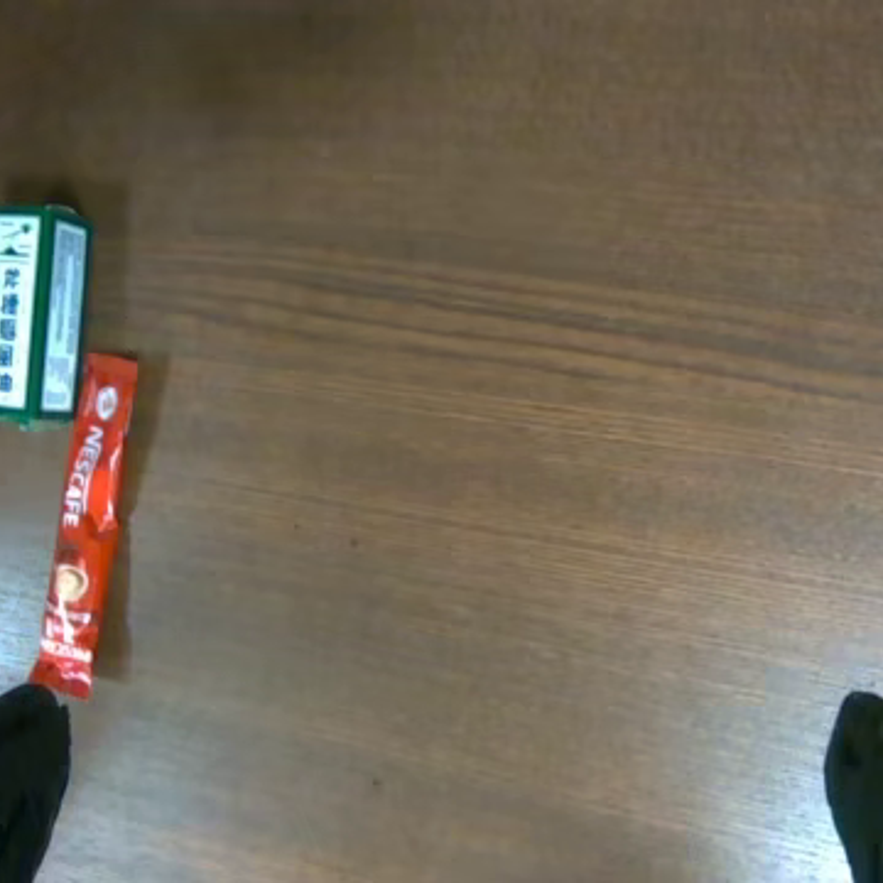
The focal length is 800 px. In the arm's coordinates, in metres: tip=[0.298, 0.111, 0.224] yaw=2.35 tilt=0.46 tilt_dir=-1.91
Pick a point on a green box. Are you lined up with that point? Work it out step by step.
Green box: pixel (40, 234)
Spot straight below the gripper: (570, 519)
Gap right in the picture ≈ -0.224 m
Gap up in the picture ≈ 0.119 m
Picture right, in the arm's axes = (cos(yaw), sin(yaw)) = (cos(2.35), sin(2.35)) = (-0.703, 0.711)
Picture up, in the arm's axes = (-sin(yaw), cos(yaw)) = (-0.711, -0.703)
Move = gap right × picture right + gap up × picture up = -0.224 × (-0.703, 0.711) + 0.119 × (-0.711, -0.703) = (0.073, -0.243) m
New position = tip + move = (0.298, 0.111) + (0.073, -0.243) = (0.371, -0.132) m
Length of the move = √(0.073² + (-0.243)²) = 0.254 m
Lined up (within 0.02 m)? 0.254 ≥ 0.02, so no
